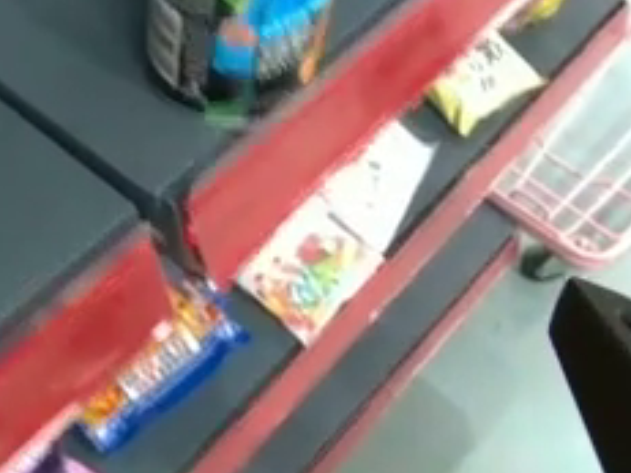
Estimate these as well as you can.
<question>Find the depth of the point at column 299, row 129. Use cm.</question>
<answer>I'd estimate 36.4 cm.</answer>
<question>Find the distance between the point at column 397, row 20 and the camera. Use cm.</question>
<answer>Estimated at 40.0 cm.</answer>
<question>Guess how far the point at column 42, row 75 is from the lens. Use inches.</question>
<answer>About 13.6 in.</answer>
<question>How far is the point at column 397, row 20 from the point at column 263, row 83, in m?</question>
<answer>About 0.082 m apart.</answer>
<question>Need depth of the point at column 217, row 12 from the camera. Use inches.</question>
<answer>Its depth is about 12.5 in.</answer>
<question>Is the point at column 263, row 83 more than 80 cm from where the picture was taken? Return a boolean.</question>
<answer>False</answer>
